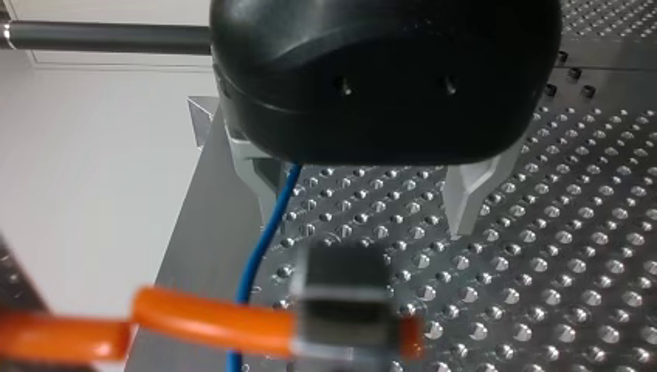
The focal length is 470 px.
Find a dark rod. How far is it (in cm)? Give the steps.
Pixel: (115, 37)
Endpoints: (105, 24), (105, 51)
Size in the image = 51 - 24 = 27 px
Physical size ~ 2.9 cm
Depth = focal length * physical size / size in the image = 470 * 2.9 / 27 = 50.5 cm
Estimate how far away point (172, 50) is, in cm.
50.3
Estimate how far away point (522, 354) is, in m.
0.207
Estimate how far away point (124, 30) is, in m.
0.498
